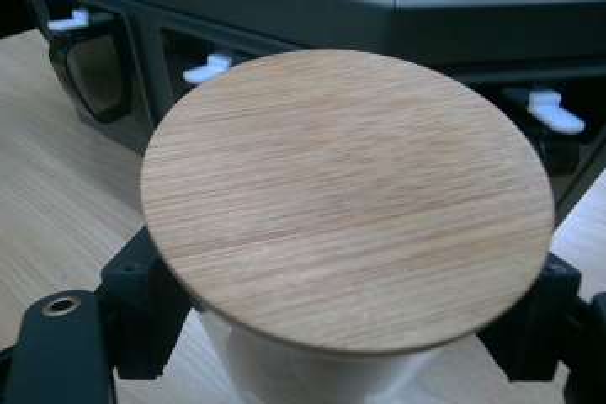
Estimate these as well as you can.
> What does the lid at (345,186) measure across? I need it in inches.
roughly 3 in
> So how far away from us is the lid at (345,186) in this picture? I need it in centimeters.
roughly 6 cm
